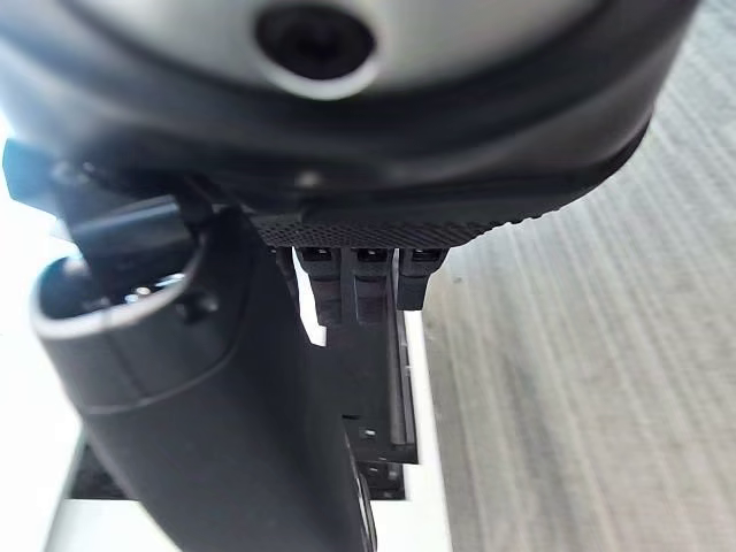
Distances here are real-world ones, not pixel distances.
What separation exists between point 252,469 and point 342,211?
50 mm

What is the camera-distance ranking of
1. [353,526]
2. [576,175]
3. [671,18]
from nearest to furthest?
[671,18]
[576,175]
[353,526]

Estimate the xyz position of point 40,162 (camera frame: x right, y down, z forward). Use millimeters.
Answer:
(-49, -19, 52)

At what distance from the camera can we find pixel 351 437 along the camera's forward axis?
0.188 meters

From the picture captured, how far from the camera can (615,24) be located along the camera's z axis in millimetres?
41

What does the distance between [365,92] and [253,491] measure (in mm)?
70

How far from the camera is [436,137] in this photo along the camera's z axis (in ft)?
0.177

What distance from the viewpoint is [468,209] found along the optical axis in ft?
0.219

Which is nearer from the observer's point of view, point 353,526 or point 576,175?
point 576,175

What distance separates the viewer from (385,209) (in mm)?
66

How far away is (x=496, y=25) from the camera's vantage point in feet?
0.136

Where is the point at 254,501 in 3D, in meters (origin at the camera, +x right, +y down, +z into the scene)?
(-0.021, 0.040, 0.065)

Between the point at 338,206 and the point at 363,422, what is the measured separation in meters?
0.154

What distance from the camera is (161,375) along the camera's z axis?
2.02 inches

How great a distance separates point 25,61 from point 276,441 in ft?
0.218

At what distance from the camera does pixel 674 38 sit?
4.4 centimetres

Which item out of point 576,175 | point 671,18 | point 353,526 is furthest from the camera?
point 353,526

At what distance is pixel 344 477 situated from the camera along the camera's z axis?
82 millimetres

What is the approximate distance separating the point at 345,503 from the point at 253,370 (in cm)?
4.5

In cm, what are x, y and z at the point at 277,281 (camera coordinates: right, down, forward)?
(-1.8, -0.1, 6.8)

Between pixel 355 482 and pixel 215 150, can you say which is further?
pixel 355 482

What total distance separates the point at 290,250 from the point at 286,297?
61 mm
